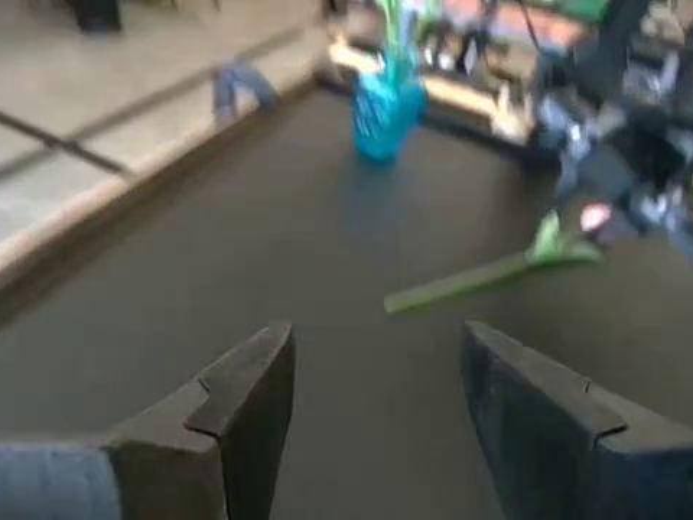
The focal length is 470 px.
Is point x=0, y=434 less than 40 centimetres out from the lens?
Yes.
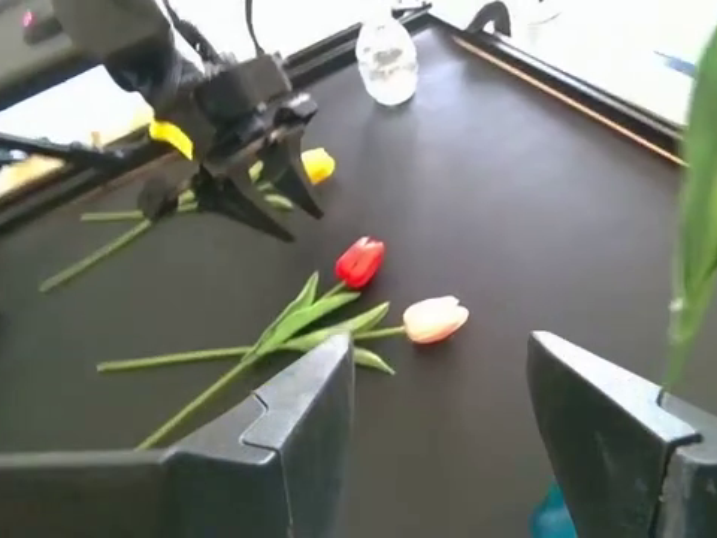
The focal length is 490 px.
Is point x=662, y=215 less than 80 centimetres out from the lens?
Yes.
